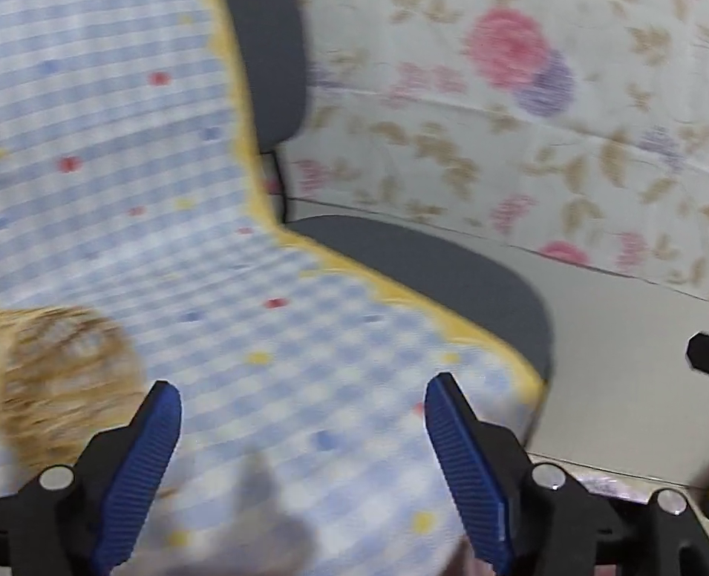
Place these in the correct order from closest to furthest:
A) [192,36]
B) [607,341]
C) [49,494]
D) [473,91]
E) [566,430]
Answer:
[49,494]
[192,36]
[473,91]
[607,341]
[566,430]

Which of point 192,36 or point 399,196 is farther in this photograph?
point 399,196

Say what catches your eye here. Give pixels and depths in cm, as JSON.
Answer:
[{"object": "blue checked cloth", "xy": [65, 161], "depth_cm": 35.6}, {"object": "woven straw ball", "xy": [53, 376], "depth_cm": 18.4}]

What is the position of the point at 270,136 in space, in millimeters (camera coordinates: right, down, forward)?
(-98, -181, 519)

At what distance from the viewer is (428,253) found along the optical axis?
46.9cm

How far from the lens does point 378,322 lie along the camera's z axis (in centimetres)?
37.0

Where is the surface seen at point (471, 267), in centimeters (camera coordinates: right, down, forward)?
(11.7, -2.0, 45.0)

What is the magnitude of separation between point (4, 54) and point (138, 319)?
28.0 centimetres

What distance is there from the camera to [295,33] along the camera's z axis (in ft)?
1.653

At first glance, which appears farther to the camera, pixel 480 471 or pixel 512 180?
pixel 512 180

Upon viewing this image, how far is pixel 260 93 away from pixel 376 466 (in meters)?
0.425

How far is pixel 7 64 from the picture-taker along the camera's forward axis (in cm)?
28.5

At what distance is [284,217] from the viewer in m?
0.592

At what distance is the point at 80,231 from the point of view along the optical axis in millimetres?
393

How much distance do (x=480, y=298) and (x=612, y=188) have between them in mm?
320

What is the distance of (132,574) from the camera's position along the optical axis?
16.2 cm

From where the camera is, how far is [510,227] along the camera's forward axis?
2.083 ft

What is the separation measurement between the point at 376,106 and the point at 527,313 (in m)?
0.378
